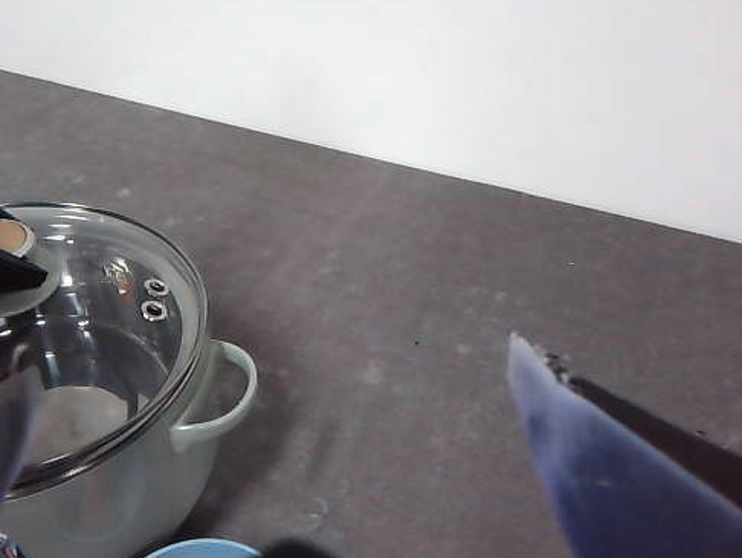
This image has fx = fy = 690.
Does the end effector need a leftward or rightward shift to align with the lid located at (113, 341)?
Answer:
Left, that's it.
How deep is the lid relative to the fingertips, in the gripper's pointing direction, in meters?
Answer:
The lid: 0.327 meters.
